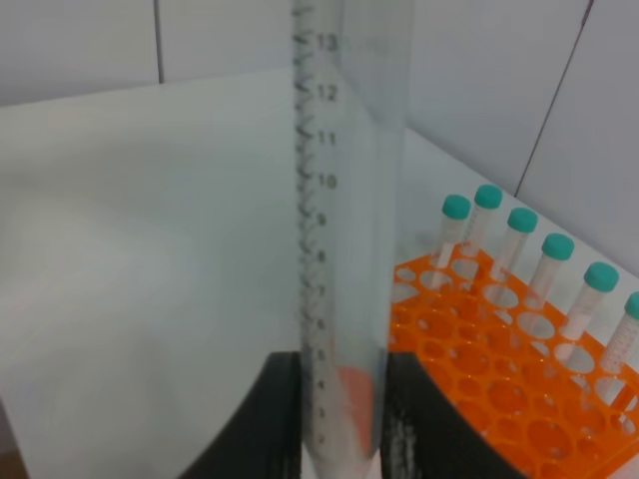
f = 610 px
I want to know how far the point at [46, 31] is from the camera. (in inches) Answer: Approximately 29.4 in.
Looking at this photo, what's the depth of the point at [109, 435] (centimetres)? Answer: Depth: 9.3 cm.
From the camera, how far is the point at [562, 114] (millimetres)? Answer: Approximately 675 mm.
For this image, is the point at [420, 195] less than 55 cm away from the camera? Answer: no
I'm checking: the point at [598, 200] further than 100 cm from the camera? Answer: no
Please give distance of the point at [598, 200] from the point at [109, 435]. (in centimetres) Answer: Estimated: 66.8 cm.
